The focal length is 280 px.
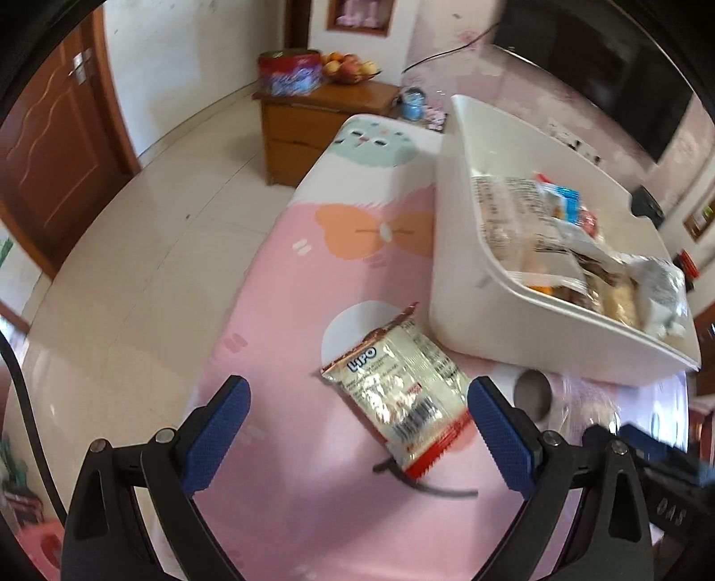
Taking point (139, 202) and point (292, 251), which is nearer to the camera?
point (292, 251)

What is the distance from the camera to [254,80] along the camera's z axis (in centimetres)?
179.4

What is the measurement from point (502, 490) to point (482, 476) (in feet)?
0.066

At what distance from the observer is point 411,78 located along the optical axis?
3.149 ft

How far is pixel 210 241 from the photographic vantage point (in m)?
0.987

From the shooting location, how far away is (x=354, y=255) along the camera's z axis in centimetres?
19.3

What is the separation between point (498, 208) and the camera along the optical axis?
0.539 ft

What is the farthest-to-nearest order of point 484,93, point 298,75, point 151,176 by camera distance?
point 151,176, point 484,93, point 298,75

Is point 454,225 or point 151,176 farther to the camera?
point 151,176

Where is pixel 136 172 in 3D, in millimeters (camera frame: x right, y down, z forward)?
(-1387, -831, 1181)

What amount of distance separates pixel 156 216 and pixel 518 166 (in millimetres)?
1425

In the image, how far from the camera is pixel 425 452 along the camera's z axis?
5.02 inches

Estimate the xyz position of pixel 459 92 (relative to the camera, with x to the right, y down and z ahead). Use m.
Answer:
(0.488, -0.989, 0.940)

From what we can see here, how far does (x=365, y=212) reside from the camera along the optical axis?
0.217 m

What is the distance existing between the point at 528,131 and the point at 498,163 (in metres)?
0.057

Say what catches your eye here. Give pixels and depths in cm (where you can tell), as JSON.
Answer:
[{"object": "brown door", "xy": [58, 148]}, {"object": "wooden cabinet", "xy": [313, 121], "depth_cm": 83.1}, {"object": "white bin", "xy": [460, 250], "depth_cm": 11.8}, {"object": "pink cartoon table cover", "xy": [313, 514], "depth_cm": 11.2}, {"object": "fruit bowl", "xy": [349, 67], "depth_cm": 75.9}, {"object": "Lipo snack packet", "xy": [402, 389], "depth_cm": 13.7}]

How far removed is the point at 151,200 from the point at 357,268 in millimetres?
1495

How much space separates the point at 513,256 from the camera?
15.4 cm
